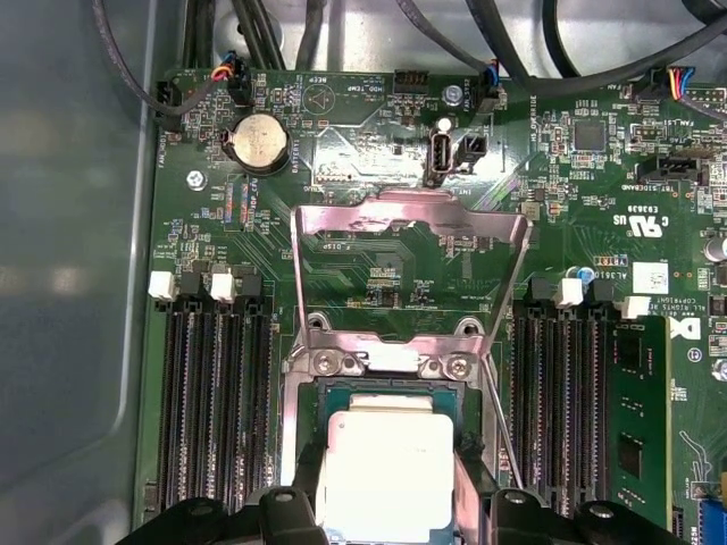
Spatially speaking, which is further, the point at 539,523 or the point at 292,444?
the point at 292,444

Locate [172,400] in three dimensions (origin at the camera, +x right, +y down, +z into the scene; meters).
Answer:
(-0.068, 0.044, 0.160)

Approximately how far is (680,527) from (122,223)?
21.9 centimetres

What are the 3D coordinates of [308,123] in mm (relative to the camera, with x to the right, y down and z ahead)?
(-20, -59, 170)

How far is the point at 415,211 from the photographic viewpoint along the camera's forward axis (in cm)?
11.4

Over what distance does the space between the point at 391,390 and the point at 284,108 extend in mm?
112

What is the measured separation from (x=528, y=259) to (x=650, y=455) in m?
0.073

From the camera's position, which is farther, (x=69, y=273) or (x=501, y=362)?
(x=501, y=362)

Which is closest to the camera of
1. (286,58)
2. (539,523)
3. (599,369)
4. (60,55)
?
(539,523)

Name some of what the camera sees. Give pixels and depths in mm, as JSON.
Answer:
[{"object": "single socket", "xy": [340, 391], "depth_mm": 157}, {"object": "green circuit board", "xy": [592, 192], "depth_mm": 168}]

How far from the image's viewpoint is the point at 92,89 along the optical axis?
0.134m

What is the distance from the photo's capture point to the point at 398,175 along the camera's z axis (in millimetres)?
169

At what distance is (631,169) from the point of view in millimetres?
168

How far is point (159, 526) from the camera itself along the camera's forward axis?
3.68 inches

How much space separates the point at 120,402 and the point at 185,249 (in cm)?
5.8

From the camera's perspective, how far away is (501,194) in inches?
6.61

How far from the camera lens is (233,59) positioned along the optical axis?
6.05 inches

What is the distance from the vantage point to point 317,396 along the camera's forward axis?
0.161 metres
